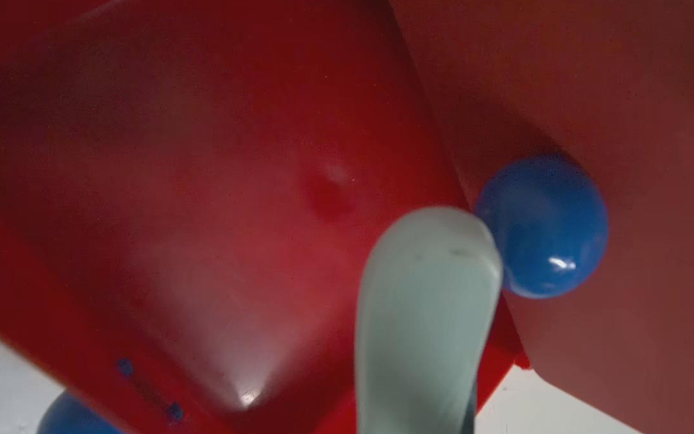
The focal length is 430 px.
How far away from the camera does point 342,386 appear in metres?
0.22

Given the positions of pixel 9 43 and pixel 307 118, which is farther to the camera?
pixel 307 118

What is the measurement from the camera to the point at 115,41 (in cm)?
13.7

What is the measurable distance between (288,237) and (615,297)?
12.0 cm

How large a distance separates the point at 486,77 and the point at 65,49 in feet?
0.40

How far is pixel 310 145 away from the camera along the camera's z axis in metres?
0.18

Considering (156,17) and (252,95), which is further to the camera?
(252,95)

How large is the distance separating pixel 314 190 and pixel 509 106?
0.10m

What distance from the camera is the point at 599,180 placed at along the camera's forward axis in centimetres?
9.2

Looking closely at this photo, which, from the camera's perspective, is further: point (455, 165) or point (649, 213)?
point (455, 165)

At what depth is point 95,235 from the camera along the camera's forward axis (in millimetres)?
147

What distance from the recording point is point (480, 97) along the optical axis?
0.10m

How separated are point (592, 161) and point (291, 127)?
0.369ft

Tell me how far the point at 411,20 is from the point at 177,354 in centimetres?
14.0

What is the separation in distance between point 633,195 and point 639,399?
0.08 meters

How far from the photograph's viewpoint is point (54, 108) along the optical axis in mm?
133

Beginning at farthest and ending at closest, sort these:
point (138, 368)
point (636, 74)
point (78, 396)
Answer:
point (138, 368) → point (78, 396) → point (636, 74)

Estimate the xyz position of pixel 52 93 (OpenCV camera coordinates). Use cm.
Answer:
(-8.6, -3.4, 13.2)

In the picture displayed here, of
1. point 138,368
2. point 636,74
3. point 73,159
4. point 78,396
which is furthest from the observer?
point 138,368

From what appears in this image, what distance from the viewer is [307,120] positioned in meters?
0.17

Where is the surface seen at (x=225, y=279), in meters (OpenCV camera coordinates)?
(-0.046, 0.023, 0.174)

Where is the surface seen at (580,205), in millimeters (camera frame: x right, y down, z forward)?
(51, -2, 90)

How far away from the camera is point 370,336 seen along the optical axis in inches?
2.99
